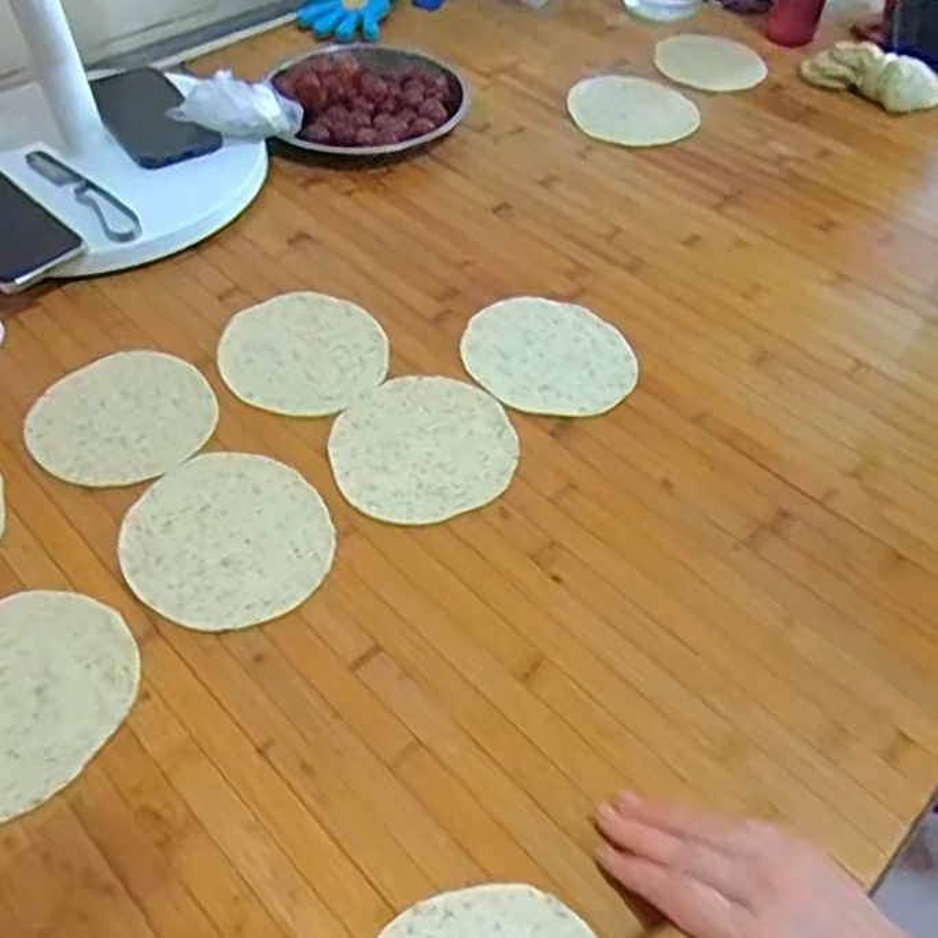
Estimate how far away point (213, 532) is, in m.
0.531
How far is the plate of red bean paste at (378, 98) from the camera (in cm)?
86.8
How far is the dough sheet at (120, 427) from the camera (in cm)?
59.6
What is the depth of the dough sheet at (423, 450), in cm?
58.4
